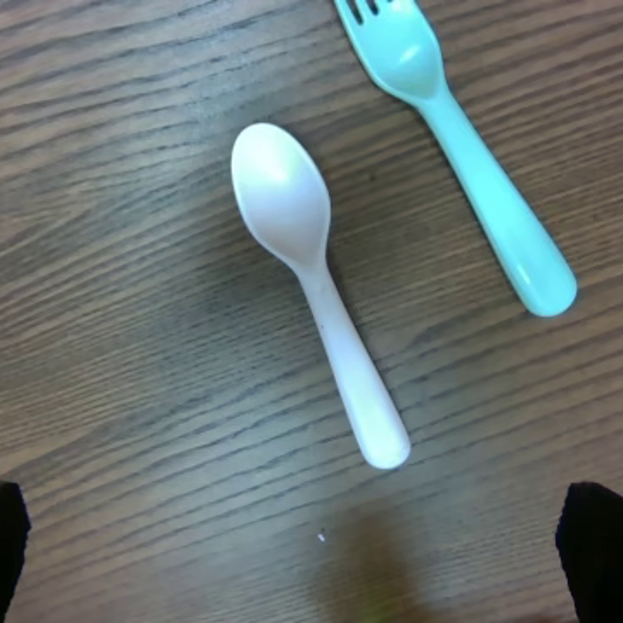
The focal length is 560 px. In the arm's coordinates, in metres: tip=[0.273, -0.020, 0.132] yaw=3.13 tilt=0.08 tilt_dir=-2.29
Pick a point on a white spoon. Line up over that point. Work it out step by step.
White spoon: at (282, 198)
Where the gripper would land: (267, 270)
Offset right in the picture ≈ 0.006 m
Offset up in the picture ≈ 0.031 m
Picture right, in the arm's axes = (cos(yaw), sin(yaw)) = (cos(3.13), sin(3.13)) = (-1.000, 0.012)
Picture up, in the arm's axes = (-sin(yaw), cos(yaw)) = (-0.012, -1.000)
Move = offset right * picture right + offset up * picture up = 0.006 * (-1.000, 0.012) + 0.031 * (-0.012, -1.000) = (-0.006, -0.031) m
Goal = tip + move = (0.273, -0.020) + (-0.006, -0.031) = (0.267, -0.051) m
Length of the move = sqrt((-0.006)^2 + (-0.031)^2) = 0.032 m
Lined up before moving (within 0.02 m)? 0.032 >= 0.02, so no
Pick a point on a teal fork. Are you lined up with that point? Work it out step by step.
Teal fork: at (390, 33)
Where the gripper would land: (267, 270)
Offset right in the picture ≈ 0.042 m
Offset up in the picture ≈ 0.086 m
Picture right, in the arm's axes = (cos(yaw), sin(yaw)) = (cos(3.13), sin(3.13)) = (-1.000, 0.012)
Picture up, in the arm's axes = (-sin(yaw), cos(yaw)) = (-0.012, -1.000)
Move = offset right * picture right + offset up * picture up = 0.042 * (-1.000, 0.012) + 0.086 * (-0.012, -1.000) = (-0.043, -0.085) m
Goal = tip + move = (0.273, -0.020) + (-0.043, -0.085) = (0.230, -0.105) m
Length of the move = sqrt((-0.043)^2 + (-0.085)^2) = 0.095 m
Lined up (within 0.02 m)? 0.095 >= 0.02, so no
